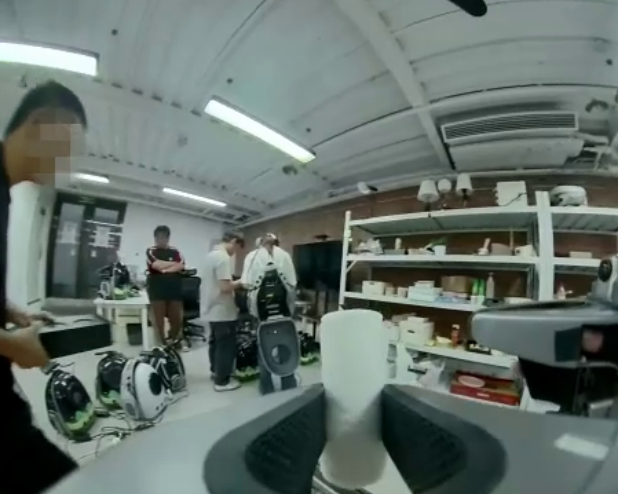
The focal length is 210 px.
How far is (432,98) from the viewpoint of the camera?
1.61 metres

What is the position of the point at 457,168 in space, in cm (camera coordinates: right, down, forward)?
(169.2, -100.6, 205.0)

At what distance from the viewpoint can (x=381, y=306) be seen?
2.50 m

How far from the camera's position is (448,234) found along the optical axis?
214.9cm

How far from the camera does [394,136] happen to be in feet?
7.52

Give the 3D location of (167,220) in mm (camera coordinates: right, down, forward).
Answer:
(-3429, -713, 4800)

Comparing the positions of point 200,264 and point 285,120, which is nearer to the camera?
point 285,120

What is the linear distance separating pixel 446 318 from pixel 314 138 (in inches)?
108.51

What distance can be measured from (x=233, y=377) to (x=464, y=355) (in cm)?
227.9

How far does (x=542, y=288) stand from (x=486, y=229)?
102.2 centimetres

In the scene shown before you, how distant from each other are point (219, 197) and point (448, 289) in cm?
453.6

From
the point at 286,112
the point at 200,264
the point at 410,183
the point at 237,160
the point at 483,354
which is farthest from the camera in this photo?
the point at 200,264

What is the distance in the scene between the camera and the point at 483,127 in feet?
4.62

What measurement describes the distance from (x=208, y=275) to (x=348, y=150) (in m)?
2.32

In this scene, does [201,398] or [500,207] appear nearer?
[500,207]

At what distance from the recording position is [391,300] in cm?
194.6

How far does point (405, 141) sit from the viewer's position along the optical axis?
2317 mm

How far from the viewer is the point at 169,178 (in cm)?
380.2

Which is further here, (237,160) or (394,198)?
(237,160)

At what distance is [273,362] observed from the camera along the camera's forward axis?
4.876 feet

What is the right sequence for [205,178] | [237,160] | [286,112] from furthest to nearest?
[205,178], [237,160], [286,112]

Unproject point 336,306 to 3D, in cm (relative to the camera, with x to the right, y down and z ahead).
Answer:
(39.4, 87.2, 295.9)

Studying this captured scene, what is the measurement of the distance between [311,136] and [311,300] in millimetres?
2414
